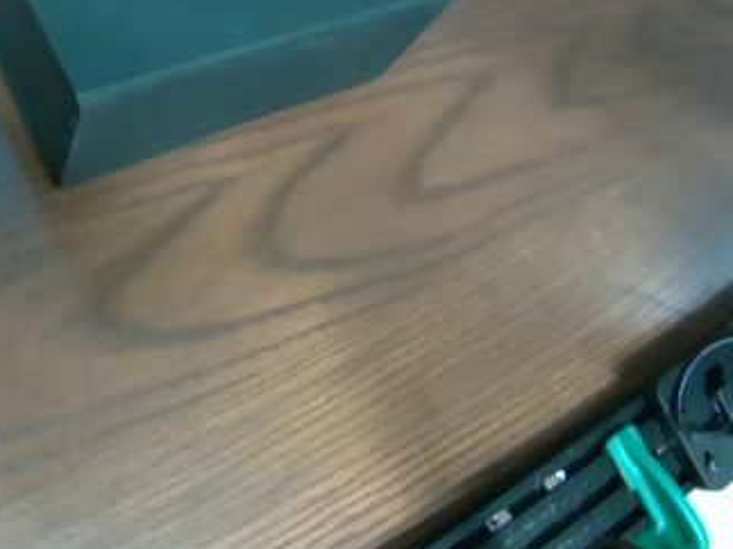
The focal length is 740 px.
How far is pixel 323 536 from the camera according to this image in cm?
35.3

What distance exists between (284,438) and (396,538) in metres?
0.076

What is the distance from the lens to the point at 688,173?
0.536m

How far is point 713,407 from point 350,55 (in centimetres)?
28.1

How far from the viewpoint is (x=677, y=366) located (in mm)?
447

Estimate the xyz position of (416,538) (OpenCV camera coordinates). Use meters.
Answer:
(0.024, 0.133, 0.375)

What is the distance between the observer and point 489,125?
0.469 metres

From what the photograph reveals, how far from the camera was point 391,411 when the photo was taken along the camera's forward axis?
15.26 inches

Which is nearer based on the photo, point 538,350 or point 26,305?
point 26,305

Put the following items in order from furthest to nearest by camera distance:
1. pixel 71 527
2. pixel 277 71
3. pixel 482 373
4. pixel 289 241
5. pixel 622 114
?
pixel 622 114 > pixel 482 373 > pixel 289 241 > pixel 277 71 > pixel 71 527

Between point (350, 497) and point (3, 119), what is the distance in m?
0.251

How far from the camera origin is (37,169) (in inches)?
13.15

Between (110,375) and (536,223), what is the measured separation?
0.881ft

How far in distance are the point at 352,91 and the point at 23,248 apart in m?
0.206

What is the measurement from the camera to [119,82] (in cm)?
27.0

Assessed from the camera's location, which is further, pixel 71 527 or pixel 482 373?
pixel 482 373

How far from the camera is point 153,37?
281 millimetres

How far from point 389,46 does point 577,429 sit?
0.774ft

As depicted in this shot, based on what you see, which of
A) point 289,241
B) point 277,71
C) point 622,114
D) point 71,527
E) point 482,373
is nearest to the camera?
point 71,527

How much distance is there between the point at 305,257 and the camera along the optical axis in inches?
15.29

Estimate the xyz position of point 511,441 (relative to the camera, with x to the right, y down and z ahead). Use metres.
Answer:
(0.076, 0.091, 0.416)

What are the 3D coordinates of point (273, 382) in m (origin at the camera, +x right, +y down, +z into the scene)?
(-0.047, 0.053, 0.362)
